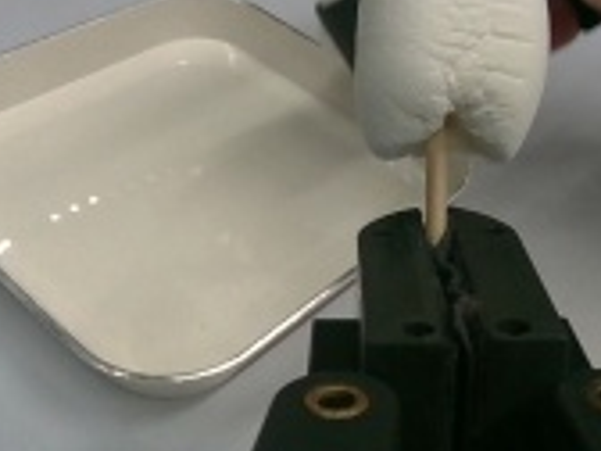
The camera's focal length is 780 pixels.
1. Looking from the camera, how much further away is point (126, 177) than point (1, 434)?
Approx. 68 millimeters.
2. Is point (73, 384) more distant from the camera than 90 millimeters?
Yes.
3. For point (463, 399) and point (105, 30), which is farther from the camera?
Point (105, 30).
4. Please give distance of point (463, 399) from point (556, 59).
Approx. 301 millimeters.
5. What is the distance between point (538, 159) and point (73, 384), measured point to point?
Approx. 187 millimeters.
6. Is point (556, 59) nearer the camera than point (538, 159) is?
No.
